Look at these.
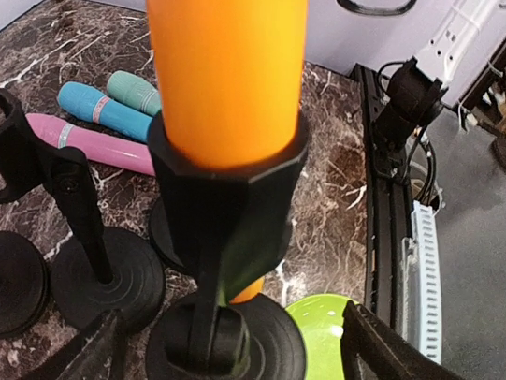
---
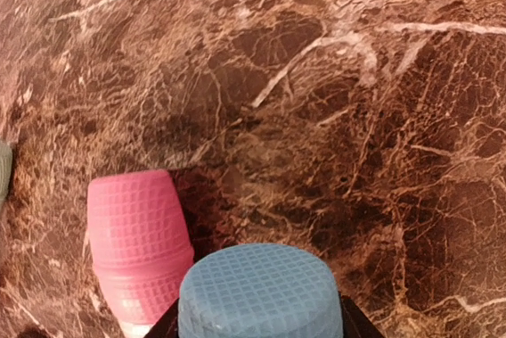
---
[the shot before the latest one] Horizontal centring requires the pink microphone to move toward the right.
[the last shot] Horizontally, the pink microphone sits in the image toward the left.
